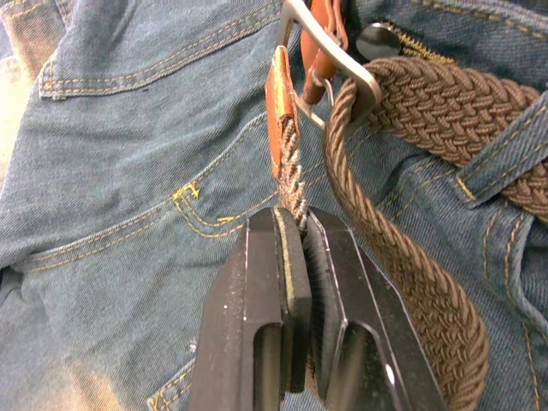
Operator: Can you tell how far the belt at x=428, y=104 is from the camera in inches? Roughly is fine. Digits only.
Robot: 4
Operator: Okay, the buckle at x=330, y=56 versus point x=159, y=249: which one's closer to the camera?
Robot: buckle at x=330, y=56
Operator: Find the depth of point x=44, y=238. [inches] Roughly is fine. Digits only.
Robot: 8
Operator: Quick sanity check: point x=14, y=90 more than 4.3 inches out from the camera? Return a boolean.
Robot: true
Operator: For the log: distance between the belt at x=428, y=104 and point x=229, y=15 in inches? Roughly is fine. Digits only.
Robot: 5
